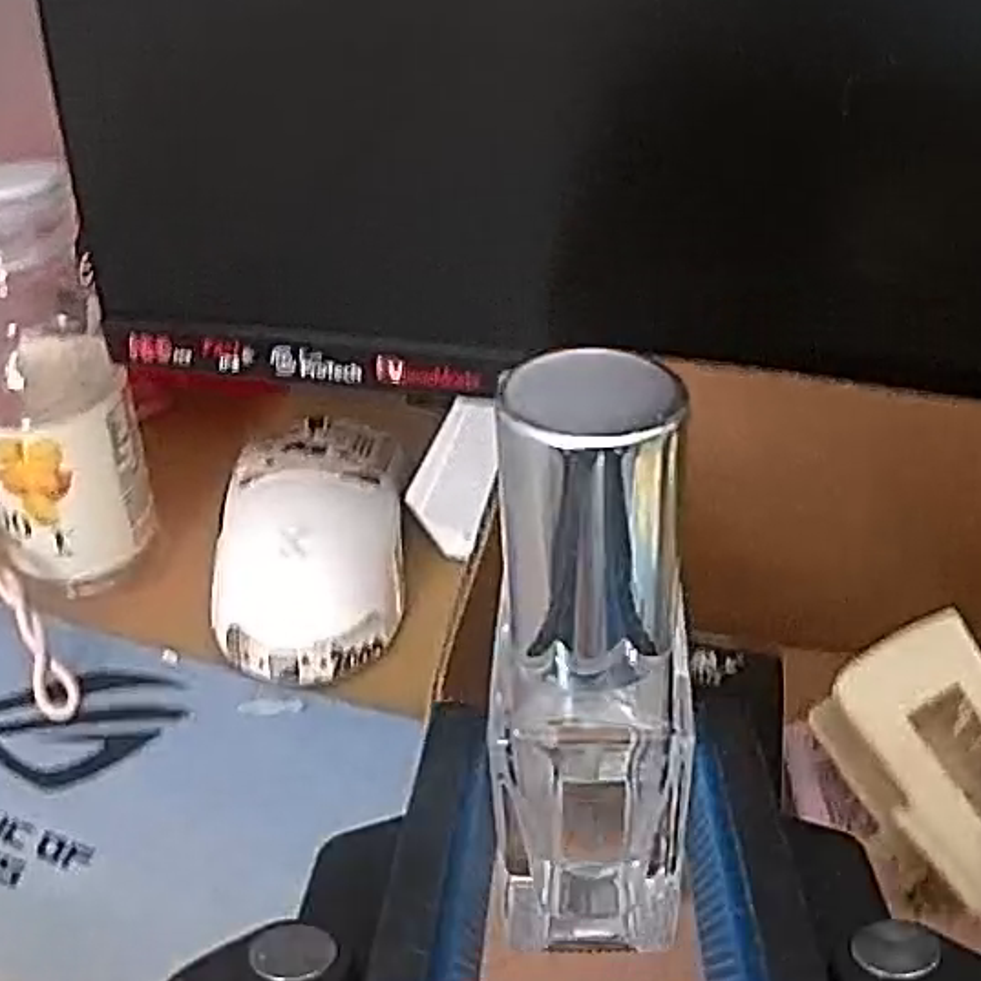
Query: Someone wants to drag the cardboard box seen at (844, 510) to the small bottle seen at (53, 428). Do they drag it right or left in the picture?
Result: Left
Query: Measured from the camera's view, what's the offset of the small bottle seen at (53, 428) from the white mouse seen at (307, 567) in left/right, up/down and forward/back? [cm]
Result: Left: 7.5 cm, up: 4.3 cm and back: 2.8 cm
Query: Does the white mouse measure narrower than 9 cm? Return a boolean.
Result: True
